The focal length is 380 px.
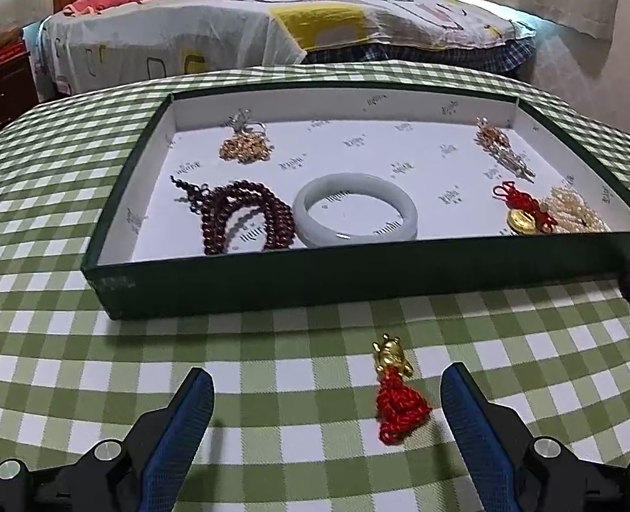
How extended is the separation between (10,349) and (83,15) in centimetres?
202.9

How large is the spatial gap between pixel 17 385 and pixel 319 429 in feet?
0.463

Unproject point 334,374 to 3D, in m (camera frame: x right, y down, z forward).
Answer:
(0.008, 0.047, 0.145)

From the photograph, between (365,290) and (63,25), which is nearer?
(365,290)

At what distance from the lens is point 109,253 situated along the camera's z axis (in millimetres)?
161

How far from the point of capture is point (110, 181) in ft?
0.823

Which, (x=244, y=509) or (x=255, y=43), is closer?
(x=244, y=509)

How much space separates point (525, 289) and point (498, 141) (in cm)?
17.0

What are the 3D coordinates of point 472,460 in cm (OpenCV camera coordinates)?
(4.1, 5.3, 8.2)

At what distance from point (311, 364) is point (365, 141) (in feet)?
0.659

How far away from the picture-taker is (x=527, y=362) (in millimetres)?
148

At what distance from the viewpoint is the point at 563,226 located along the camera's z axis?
0.208 metres

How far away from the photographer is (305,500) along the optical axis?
10.8cm

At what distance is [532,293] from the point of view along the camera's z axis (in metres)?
0.178

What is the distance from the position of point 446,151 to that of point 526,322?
0.553 ft

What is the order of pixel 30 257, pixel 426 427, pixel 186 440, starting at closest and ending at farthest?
pixel 186 440
pixel 426 427
pixel 30 257

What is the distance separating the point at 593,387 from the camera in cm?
13.5

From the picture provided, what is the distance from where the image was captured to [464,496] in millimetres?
106

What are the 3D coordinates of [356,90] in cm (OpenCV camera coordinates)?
(3.5, -14.5, 30.8)

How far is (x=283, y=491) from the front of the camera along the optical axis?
4.33 inches

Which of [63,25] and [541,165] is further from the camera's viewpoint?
[63,25]

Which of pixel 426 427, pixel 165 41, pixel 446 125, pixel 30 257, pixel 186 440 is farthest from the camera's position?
pixel 165 41

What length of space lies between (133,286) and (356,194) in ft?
0.471
